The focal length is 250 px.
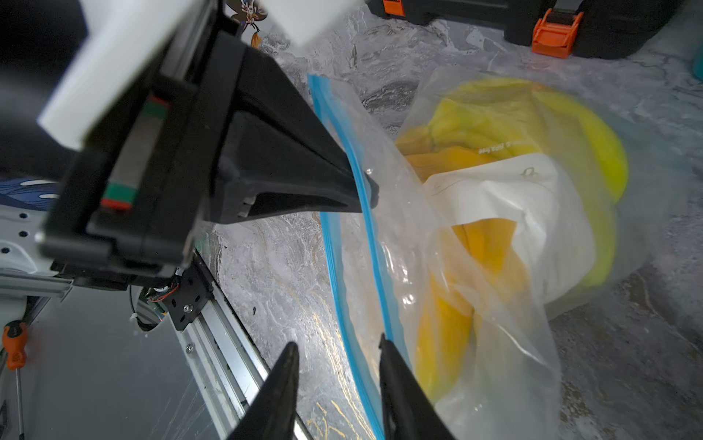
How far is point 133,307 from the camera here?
42.6 cm

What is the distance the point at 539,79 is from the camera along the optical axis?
0.934ft

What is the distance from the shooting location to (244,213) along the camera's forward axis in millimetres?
113

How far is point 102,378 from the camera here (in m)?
0.40

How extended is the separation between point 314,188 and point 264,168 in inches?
0.92

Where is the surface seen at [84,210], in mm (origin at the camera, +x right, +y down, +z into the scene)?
(-68, -1, 65)

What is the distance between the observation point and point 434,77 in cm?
33.7

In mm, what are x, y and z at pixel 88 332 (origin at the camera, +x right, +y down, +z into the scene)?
(-476, 206, 462)

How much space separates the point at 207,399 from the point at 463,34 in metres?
0.58

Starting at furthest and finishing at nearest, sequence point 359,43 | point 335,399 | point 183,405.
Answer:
point 359,43
point 183,405
point 335,399

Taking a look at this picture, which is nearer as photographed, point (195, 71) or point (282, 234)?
point (195, 71)

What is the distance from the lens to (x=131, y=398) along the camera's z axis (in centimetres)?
36.4

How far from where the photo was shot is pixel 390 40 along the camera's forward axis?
0.41 metres

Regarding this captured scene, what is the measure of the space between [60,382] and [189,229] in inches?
25.74

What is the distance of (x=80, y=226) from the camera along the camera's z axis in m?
0.06

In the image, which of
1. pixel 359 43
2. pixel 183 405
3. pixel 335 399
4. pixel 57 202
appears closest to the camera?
pixel 57 202

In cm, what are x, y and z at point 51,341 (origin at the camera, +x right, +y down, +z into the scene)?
(-59.1, 24.0, 50.0)

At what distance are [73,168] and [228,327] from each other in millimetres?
332

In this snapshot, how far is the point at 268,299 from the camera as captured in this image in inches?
13.05

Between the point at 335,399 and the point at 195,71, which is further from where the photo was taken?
the point at 335,399

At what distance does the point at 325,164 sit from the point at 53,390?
0.69 metres

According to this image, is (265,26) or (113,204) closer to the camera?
(113,204)

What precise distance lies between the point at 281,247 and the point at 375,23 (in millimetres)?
397
